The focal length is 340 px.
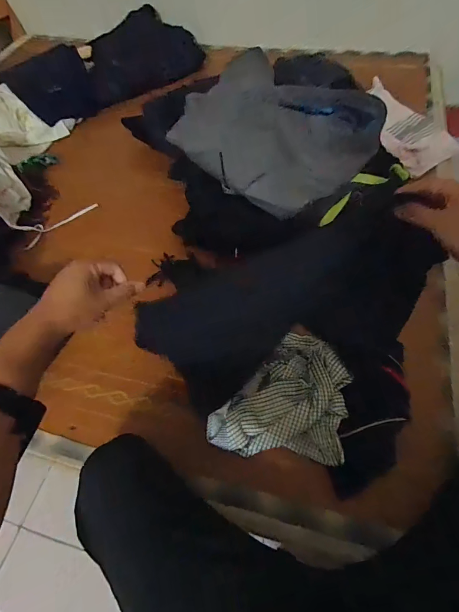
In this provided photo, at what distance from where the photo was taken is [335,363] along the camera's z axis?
0.65m

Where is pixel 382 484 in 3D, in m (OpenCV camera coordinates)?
(0.269, 0.315, 0.597)

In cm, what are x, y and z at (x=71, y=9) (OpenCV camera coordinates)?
(-80.0, -149.8, 171.4)

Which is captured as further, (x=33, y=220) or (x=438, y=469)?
(x=33, y=220)

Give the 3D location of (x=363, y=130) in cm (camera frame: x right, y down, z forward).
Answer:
(34.1, -44.7, 86.1)

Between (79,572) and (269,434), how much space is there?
1.157 ft

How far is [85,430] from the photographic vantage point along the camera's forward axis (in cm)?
68.0

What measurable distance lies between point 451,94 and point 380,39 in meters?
0.41

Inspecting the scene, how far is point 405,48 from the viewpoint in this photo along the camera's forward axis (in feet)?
4.95

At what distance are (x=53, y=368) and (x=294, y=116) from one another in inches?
32.98

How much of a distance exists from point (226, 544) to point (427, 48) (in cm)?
193.9

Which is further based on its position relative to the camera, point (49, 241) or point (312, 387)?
point (49, 241)

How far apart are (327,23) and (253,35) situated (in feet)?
1.25

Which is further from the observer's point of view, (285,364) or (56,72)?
(56,72)

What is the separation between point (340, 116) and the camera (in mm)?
871

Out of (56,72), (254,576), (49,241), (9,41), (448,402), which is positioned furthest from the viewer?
(9,41)

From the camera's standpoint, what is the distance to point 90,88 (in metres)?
1.34

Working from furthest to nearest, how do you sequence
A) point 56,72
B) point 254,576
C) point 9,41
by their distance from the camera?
point 9,41, point 56,72, point 254,576

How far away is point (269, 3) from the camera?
1.68 meters

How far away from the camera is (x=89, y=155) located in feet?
3.93

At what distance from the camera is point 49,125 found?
4.085ft

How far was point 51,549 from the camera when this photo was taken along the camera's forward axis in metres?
0.49

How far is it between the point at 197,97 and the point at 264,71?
0.18 m
